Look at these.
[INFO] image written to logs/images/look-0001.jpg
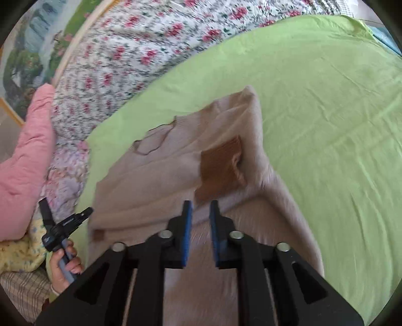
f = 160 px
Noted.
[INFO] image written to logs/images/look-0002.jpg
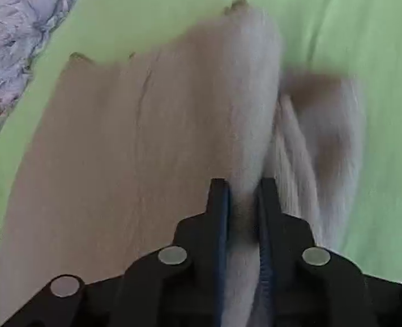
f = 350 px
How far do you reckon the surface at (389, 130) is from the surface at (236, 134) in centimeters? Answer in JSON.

{"result_cm": 7.3}

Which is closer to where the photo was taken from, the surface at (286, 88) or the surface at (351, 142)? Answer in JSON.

{"result": "surface at (351, 142)"}

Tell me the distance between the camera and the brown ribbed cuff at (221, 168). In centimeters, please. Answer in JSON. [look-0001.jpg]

{"result_cm": 18.1}

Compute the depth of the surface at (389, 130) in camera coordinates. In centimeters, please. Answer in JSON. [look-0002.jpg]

{"result_cm": 14.2}

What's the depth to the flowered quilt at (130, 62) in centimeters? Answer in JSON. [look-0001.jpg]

{"result_cm": 34.7}

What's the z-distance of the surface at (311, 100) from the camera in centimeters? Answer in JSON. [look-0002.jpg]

{"result_cm": 15.3}

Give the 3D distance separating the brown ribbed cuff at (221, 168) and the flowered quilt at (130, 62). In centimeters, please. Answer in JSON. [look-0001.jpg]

{"result_cm": 41.3}

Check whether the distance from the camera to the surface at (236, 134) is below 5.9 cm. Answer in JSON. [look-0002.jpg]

{"result": false}

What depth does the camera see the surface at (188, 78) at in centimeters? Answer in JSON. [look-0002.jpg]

{"result_cm": 16.1}

